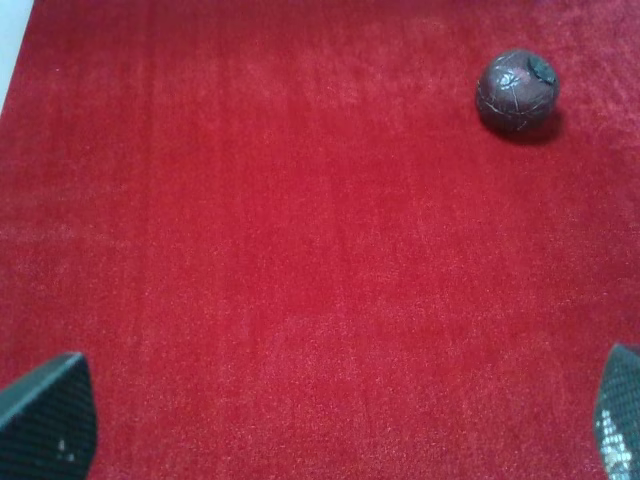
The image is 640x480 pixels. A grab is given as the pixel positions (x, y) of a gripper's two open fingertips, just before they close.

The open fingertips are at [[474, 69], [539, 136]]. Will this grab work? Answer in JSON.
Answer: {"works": true}

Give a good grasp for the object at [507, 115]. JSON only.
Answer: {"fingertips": [[461, 85], [567, 114]]}

